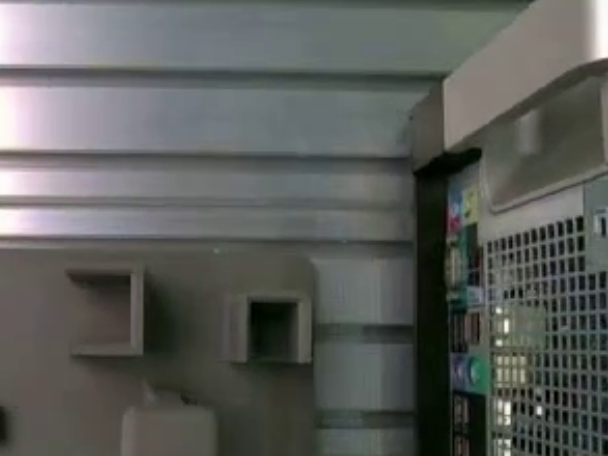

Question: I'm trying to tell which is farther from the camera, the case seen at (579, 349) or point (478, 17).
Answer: Point (478, 17)

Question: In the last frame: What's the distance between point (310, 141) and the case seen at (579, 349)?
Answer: 17.0 cm

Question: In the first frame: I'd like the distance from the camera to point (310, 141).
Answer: 39.9 cm

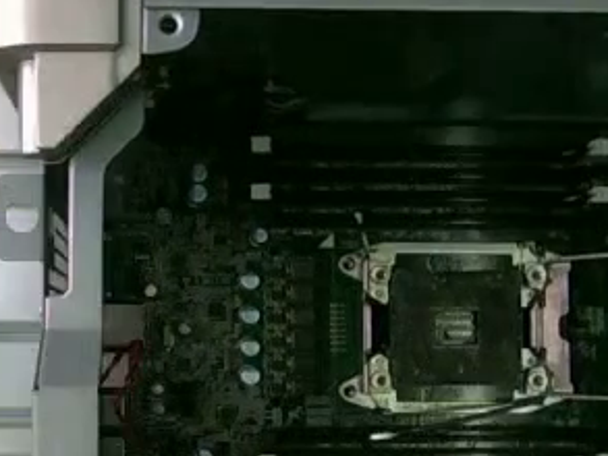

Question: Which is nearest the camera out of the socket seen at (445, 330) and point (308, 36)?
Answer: Point (308, 36)

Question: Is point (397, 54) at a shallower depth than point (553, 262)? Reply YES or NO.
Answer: YES

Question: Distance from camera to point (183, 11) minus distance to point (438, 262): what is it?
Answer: -15.7 cm

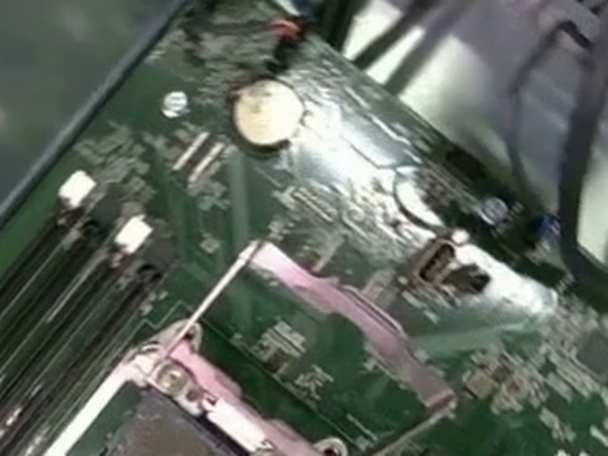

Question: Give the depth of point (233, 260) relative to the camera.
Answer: 24.7 cm

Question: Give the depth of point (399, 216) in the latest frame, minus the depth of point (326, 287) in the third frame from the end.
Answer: -13.4 cm

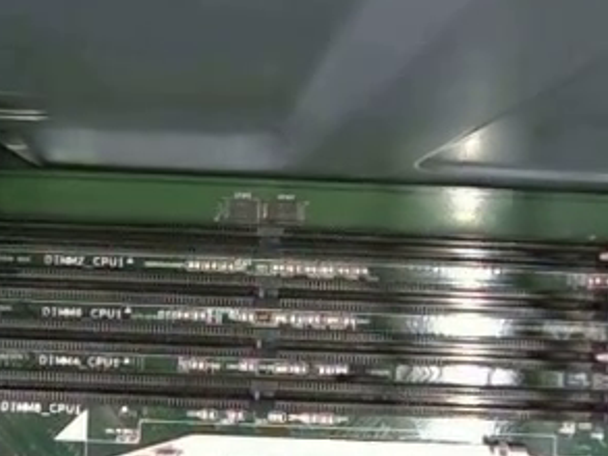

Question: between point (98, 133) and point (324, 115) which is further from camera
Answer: Point (98, 133)

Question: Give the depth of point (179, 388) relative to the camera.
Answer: 16.3 cm

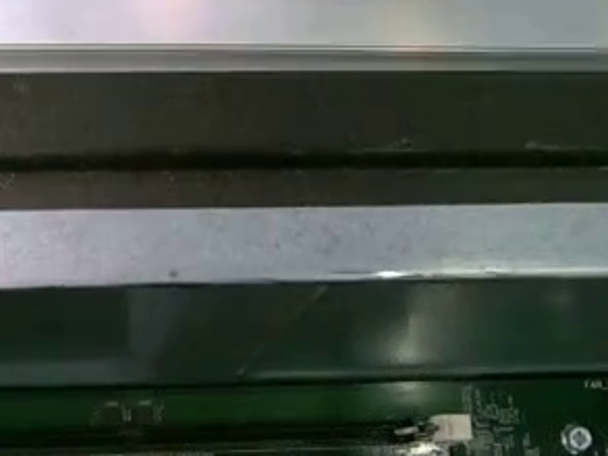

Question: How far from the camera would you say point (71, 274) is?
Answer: 6.5 cm

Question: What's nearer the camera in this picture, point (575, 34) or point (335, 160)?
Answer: Point (335, 160)

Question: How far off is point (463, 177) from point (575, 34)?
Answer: 23.4 cm

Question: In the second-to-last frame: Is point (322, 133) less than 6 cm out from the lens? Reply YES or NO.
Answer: NO

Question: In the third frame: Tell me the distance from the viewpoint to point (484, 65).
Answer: 28.4 cm

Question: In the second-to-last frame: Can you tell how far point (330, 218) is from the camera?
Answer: 17.1 cm

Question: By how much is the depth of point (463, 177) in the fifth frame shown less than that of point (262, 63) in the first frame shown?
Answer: 32.5 cm

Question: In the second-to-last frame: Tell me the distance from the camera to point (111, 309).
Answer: 16.1 cm

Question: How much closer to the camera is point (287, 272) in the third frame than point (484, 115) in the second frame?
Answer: 13.3 cm

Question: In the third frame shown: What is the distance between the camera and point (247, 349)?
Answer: 24.4 cm

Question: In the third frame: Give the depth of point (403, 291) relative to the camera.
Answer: 25.5 cm

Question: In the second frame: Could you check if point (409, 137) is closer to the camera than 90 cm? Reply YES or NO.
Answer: YES

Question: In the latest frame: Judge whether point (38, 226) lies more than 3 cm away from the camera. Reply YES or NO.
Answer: YES

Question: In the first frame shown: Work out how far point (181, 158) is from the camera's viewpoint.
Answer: 38.7 cm

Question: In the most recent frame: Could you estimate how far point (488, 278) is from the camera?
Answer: 7.3 cm

